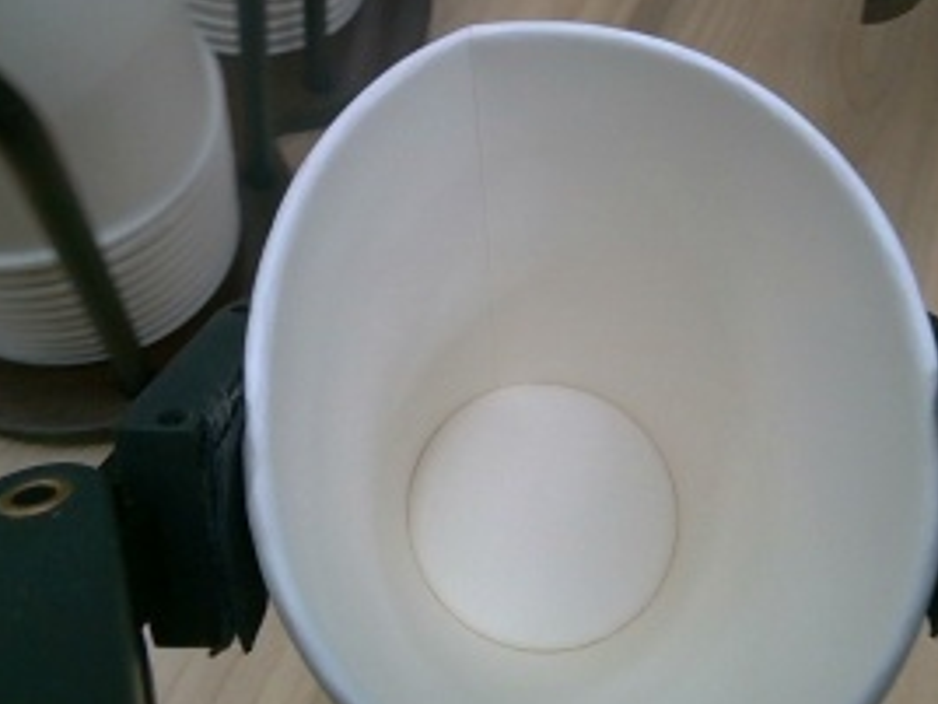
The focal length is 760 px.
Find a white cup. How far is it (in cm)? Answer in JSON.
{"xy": [596, 457], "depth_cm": 12.6}
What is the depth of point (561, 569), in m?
0.12
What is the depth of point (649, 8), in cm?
28.3
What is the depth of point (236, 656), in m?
0.17
